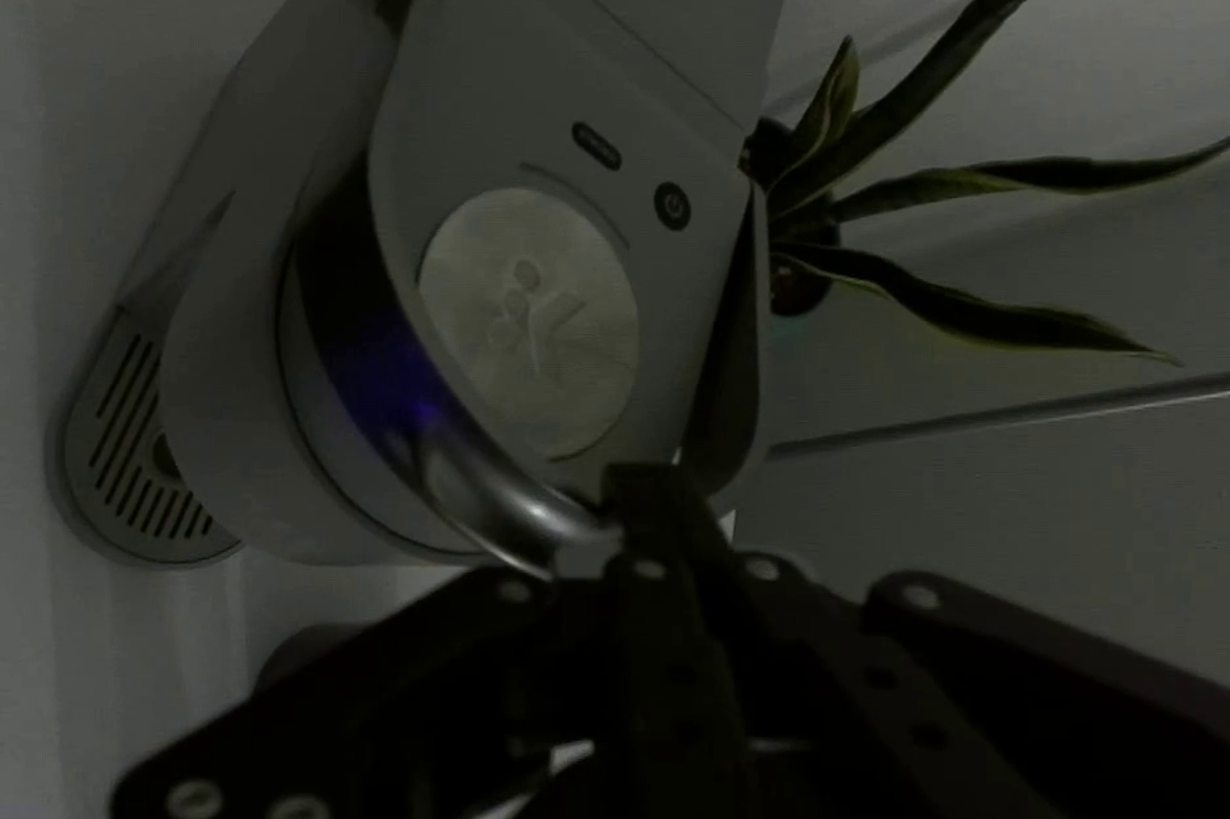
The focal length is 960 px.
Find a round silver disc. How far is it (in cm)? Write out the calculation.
Location: (526, 292)
Endpoints: (461, 205), (618, 418)
Span in the image = sqrt((618 - 461)^2 + (418 - 205)^2) = 265 px
Physical span ≈ 6.2 cm
Distance = focal length * physical span / span in the image = 960 * 6.2 / 265 = 22.5 cm
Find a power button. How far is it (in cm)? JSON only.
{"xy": [672, 197], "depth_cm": 25.2}
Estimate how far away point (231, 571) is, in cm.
48.4
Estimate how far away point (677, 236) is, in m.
0.251
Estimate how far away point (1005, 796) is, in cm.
7.8
